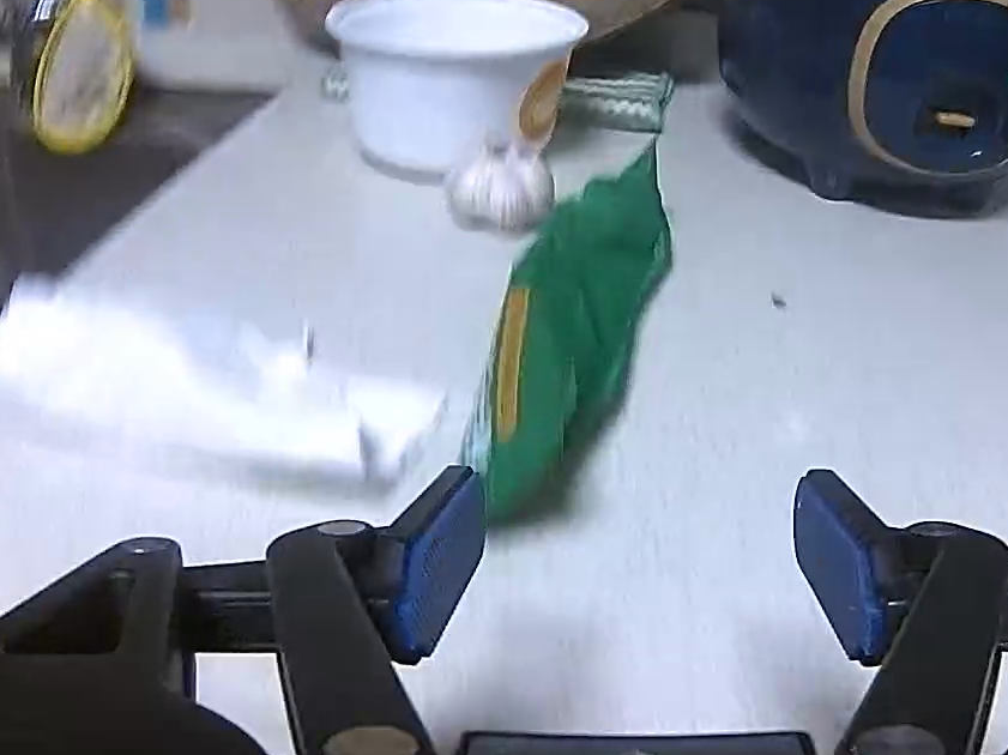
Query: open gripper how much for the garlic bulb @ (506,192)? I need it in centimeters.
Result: 5.2 centimeters
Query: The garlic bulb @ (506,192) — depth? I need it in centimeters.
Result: 42.0 centimeters
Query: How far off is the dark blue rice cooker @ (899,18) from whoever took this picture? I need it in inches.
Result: 16.5 inches
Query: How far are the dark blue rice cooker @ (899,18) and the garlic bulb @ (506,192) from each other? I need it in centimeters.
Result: 21.1 centimeters
